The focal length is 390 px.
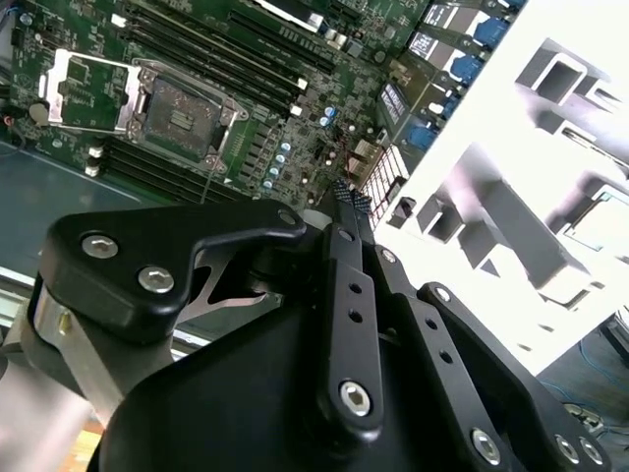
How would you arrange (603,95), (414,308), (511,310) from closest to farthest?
(414,308)
(603,95)
(511,310)

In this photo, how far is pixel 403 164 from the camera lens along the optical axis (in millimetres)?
259

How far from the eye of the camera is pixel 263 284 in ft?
0.36

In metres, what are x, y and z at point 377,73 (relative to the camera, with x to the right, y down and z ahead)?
(0.053, -0.131, 0.317)

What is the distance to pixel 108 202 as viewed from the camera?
1.179 ft

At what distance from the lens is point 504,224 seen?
0.35 metres

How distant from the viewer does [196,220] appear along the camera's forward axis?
9.3cm

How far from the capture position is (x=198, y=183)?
37.2 centimetres

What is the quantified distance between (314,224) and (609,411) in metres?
2.38

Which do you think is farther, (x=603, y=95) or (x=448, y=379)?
(x=603, y=95)

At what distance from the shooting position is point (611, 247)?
420mm

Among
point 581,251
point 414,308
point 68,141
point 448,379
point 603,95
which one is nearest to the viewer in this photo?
point 448,379

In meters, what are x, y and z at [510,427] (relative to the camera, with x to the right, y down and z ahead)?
(0.044, 0.043, 0.085)

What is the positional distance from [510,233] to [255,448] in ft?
1.09

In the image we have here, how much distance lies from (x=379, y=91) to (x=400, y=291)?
25.7 centimetres

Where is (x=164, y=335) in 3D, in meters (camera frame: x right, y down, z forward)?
(-0.028, 0.019, 0.073)

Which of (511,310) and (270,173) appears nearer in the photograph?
(270,173)

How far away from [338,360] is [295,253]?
0.04 m

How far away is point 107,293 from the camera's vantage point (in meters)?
0.07

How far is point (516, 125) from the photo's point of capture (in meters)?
0.35

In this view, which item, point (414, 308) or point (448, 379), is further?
point (414, 308)

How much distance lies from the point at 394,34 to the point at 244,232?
268mm
